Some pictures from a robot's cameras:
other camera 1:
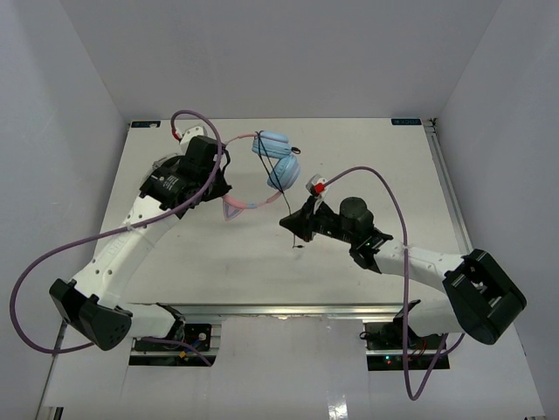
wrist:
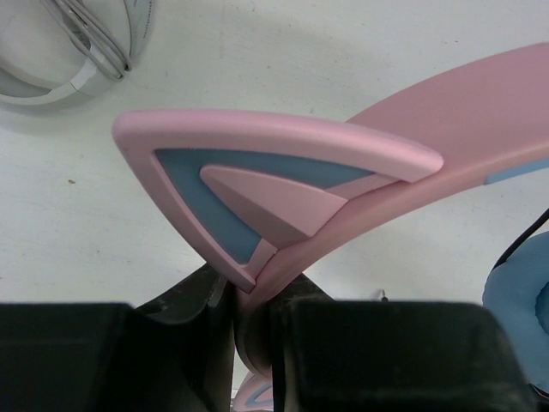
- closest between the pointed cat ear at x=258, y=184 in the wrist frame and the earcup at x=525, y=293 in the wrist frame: the pointed cat ear
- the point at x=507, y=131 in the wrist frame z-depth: 0.063m
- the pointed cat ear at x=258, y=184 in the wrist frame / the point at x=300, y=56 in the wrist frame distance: 0.357m
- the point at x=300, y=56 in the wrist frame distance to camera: 0.385m
